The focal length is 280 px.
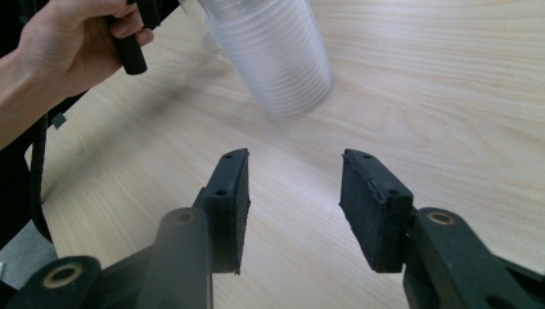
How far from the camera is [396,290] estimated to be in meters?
0.136

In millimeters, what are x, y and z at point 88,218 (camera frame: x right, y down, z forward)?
(-182, 63, 274)

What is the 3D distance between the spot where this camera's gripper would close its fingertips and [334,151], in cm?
9.2

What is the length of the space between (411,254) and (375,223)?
0.011 m

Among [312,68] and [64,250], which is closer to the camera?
[312,68]

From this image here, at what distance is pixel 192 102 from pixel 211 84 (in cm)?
3.0

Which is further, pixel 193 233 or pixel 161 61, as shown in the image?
pixel 161 61

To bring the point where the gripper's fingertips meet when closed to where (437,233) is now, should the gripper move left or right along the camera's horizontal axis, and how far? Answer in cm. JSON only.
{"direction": "right", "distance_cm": 2.8}

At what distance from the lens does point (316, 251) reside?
0.534 feet

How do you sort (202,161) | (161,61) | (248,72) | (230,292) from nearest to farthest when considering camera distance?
(230,292) < (248,72) < (202,161) < (161,61)

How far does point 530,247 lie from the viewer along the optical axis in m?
0.124

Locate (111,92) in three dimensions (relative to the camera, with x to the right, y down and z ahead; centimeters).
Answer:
(-25.0, -9.6, 43.1)

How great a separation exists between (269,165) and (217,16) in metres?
0.108

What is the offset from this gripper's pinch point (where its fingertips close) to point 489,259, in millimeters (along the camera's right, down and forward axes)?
(34, 14, -58)

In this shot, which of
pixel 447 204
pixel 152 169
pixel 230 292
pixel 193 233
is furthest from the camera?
pixel 152 169

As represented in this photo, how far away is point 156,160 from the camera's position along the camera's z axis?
0.280 m

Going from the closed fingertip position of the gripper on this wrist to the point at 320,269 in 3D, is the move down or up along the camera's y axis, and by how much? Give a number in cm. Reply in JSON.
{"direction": "down", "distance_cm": 5.8}

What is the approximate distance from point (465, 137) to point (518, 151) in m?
0.025

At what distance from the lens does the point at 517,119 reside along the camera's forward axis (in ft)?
0.517

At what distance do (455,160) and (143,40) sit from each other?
285 mm

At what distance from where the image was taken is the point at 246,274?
0.566 feet

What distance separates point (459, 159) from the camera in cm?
15.8

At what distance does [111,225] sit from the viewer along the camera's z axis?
25.3 cm

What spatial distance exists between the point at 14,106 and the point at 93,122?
0.165 metres

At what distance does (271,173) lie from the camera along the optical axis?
209 millimetres

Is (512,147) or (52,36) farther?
(52,36)

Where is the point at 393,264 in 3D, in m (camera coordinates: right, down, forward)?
(0.034, 0.031, 0.077)
